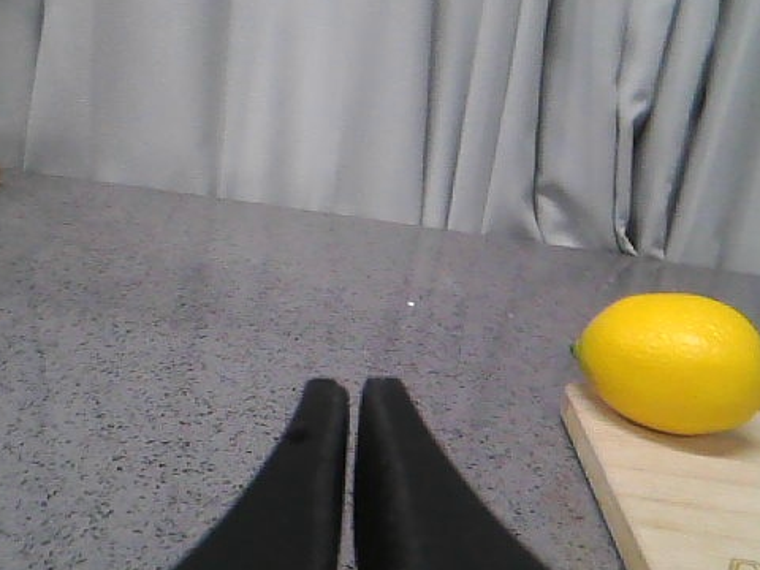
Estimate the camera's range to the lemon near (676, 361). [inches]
Close to 14.0in.
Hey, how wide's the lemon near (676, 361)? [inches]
Approximately 2.9in.
